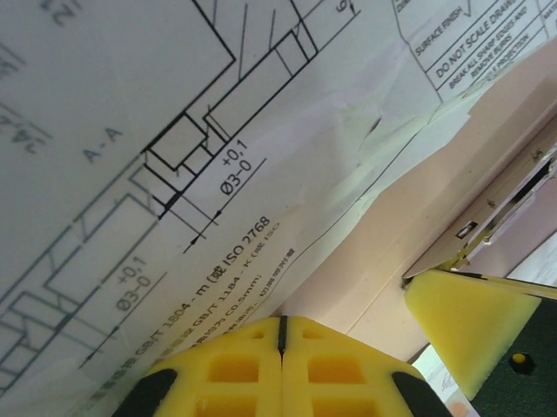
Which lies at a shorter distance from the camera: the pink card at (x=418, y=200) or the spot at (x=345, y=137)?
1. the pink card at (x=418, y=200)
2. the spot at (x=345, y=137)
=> 2
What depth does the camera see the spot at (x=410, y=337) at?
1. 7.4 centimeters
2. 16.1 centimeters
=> 2
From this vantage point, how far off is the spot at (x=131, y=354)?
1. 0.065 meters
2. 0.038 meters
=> 1
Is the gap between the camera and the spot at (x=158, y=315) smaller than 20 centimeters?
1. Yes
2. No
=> 1
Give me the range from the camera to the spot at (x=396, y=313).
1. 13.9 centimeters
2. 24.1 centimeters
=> 1
